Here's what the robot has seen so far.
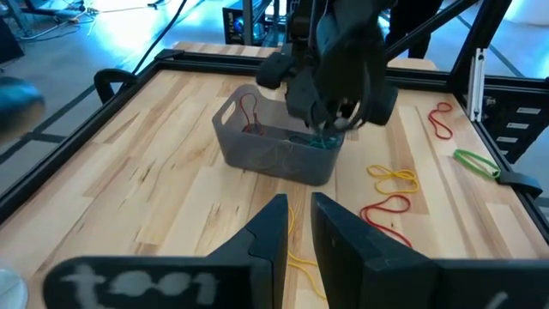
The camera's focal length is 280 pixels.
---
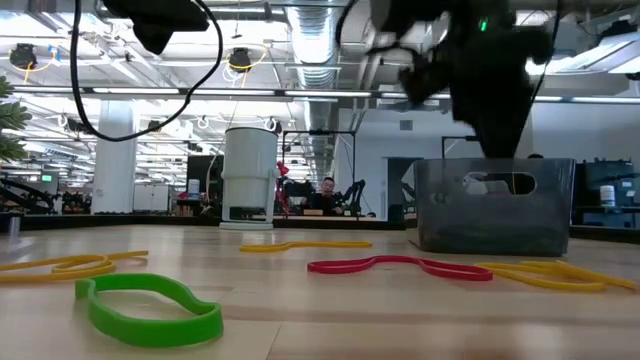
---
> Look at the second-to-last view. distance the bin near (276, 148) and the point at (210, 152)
5.8 inches
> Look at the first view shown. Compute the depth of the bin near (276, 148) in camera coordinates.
15.5 inches
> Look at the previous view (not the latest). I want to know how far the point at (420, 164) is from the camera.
18.5 inches
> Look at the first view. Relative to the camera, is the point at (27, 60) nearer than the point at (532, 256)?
no
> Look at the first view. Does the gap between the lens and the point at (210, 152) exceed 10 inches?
yes
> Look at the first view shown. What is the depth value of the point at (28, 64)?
106.7 inches
